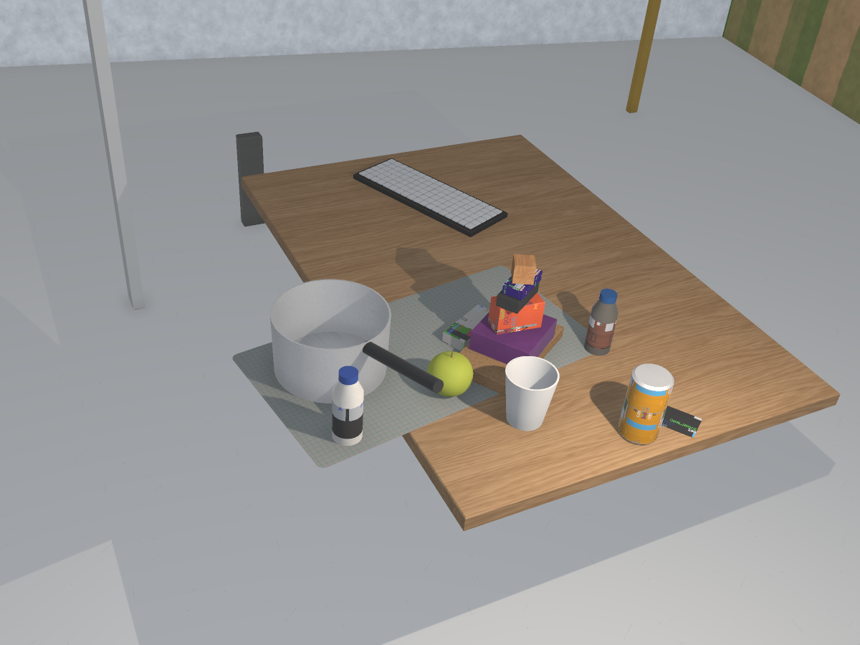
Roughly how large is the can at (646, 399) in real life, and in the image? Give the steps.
Physical span ≈ 13.3 cm
Edge pixels: (634, 443), (656, 365)
Apparent span = √((656 − 634)² + (443 − 365)²) = 81 px
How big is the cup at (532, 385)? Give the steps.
Physical span ≈ 12.0 cm
Edge pixels: (532, 356), (532, 430)
Apparent span = 430 − 356 = 74 px
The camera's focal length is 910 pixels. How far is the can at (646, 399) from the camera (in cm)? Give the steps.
Depth = focal length × physical span / apparent span = 910 × 13.3 / 81 = 149.4 cm
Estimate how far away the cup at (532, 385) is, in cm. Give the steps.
Depth = focal length × physical span / apparent span = 910 × 12.0 / 74 = 147.6 cm
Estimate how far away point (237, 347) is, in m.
2.79
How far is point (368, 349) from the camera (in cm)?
144.6
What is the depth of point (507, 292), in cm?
153.3
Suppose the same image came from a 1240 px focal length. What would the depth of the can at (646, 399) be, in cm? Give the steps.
Depth = focal length × physical span / apparent span = 1240 × 13.3 / 81 = 203.6 cm
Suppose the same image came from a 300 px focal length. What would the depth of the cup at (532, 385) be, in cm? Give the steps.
Depth = focal length × physical span / apparent span = 300 × 12.0 / 74 = 48.6 cm
